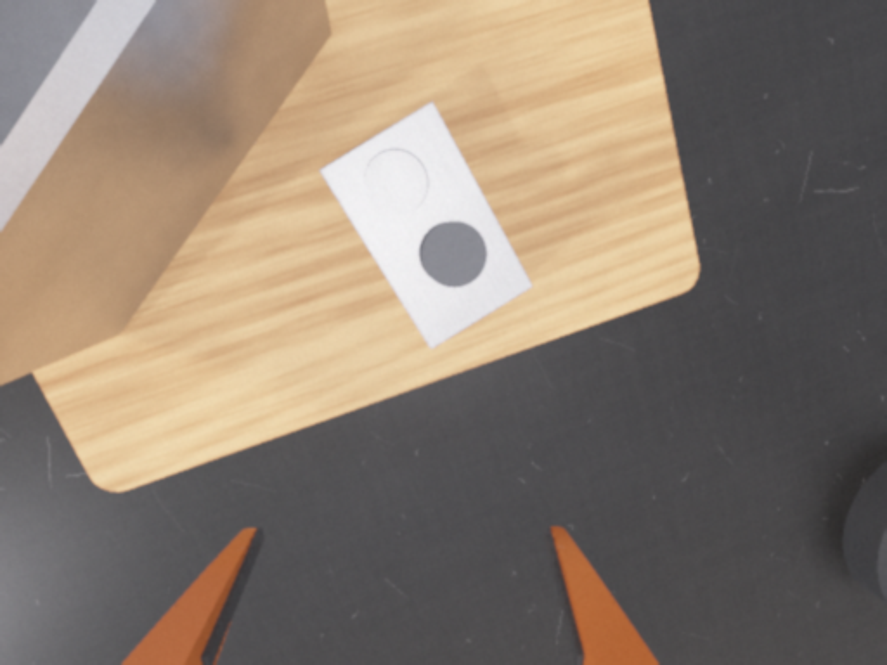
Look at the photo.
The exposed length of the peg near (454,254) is 12 mm.
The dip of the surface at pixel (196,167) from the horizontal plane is 90°.
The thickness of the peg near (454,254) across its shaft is 22 mm.
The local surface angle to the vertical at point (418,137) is 90°.
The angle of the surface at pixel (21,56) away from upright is 90°.
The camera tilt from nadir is 14°.
